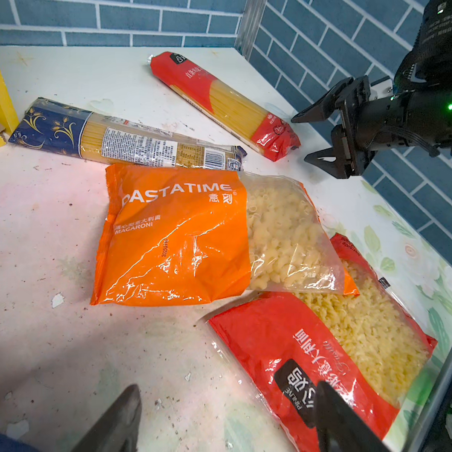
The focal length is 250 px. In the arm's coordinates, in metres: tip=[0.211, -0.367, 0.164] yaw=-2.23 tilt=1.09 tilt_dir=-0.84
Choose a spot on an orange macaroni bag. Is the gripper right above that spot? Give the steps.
Orange macaroni bag: at (171, 235)
Where the gripper would land: (163, 415)
Gap right in the picture ≈ -0.017 m (measured parallel to the ground, though from here the point appears right of the landing spot)
Gap up in the picture ≈ 0.138 m
Picture right, in the arm's axes = (cos(yaw), sin(yaw)) = (cos(-2.23), sin(-2.23)) = (-0.612, -0.790)
Picture up, in the arm's axes = (-sin(yaw), cos(yaw)) = (0.790, -0.612)
Move = gap right × picture right + gap up × picture up = -0.017 × (-0.612, -0.790) + 0.138 × (0.790, -0.612) = (0.119, -0.071) m
New position = tip + move = (0.211, -0.367) + (0.119, -0.071) = (0.330, -0.438) m
Distance to move = √(0.119² + (-0.071)²) = 0.139 m
Lined up (within 0.02 m)? 0.139 ≥ 0.02, so no
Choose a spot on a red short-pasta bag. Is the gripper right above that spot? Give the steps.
Red short-pasta bag: at (324, 352)
Where the gripper would land: (163, 415)
Gap right in the picture ≈ 0.137 m
Gap up in the picture ≈ 0.045 m
Picture right, in the arm's axes = (cos(yaw), sin(yaw)) = (cos(-2.23), sin(-2.23)) = (-0.612, -0.790)
Picture up, in the arm's axes = (-sin(yaw), cos(yaw)) = (0.790, -0.612)
Move = gap right × picture right + gap up × picture up = 0.137 × (-0.612, -0.790) + 0.045 × (0.790, -0.612) = (-0.048, -0.136) m
New position = tip + move = (0.211, -0.367) + (-0.048, -0.136) = (0.163, -0.503) m
Distance to move = √((-0.048)² + (-0.136)²) = 0.144 m
Lined up (within 0.02 m)? 0.144 ≥ 0.02, so no
